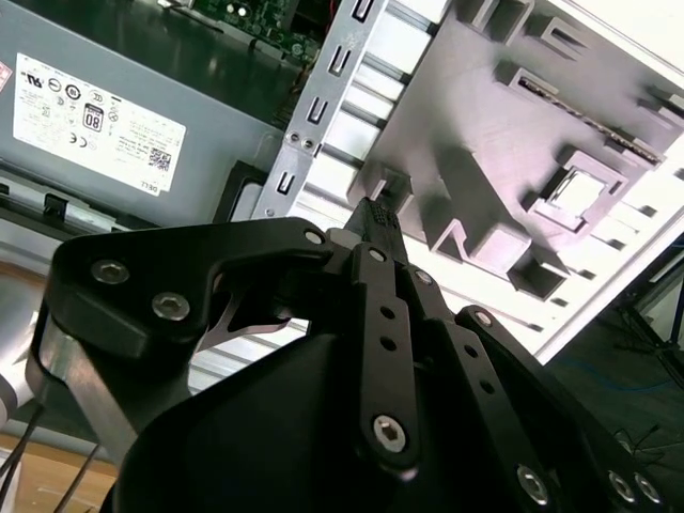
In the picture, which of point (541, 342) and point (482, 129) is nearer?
point (482, 129)

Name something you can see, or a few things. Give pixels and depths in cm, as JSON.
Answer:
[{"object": "cpu", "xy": [579, 192], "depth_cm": 36.0}]

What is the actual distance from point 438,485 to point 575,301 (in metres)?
0.448

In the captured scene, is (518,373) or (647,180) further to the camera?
(647,180)

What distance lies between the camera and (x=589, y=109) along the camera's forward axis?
33.6cm

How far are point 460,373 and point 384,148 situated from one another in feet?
0.980

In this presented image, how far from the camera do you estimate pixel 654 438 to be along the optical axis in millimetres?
1887

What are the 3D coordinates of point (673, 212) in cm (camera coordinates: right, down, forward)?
(31.0, -3.9, 38.9)

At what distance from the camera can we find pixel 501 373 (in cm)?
10.7

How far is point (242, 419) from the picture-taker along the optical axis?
6.4cm

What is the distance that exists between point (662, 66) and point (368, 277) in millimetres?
351

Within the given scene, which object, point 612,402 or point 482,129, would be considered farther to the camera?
point 612,402

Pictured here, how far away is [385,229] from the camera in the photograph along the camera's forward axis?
152 mm

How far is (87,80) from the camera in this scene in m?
0.192

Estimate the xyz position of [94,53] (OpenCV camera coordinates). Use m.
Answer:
(-0.110, -0.089, 0.186)

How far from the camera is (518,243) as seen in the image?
0.243 m

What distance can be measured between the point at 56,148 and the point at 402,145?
0.816ft

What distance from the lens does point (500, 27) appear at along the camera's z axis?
0.939 ft
